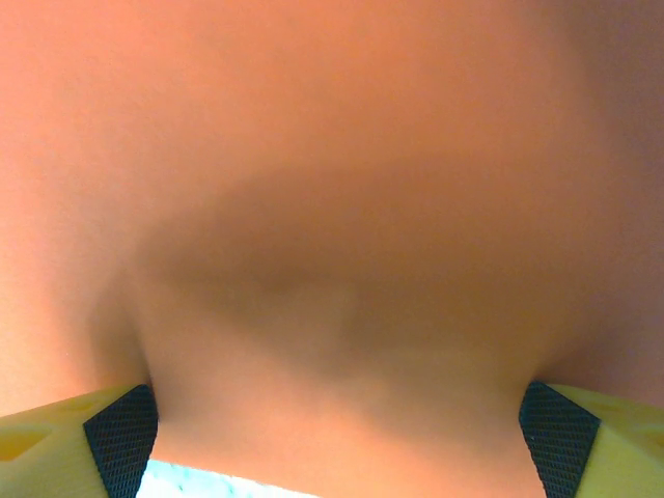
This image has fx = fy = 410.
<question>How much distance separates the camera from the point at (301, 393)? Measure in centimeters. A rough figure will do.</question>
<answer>around 9 centimeters</answer>
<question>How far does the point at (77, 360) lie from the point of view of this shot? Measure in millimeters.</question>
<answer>around 93 millimeters</answer>
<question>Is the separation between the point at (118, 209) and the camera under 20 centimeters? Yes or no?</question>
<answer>yes</answer>
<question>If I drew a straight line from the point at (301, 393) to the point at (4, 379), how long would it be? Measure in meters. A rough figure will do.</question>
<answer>around 0.07 meters</answer>
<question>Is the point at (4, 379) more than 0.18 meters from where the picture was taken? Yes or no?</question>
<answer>no</answer>
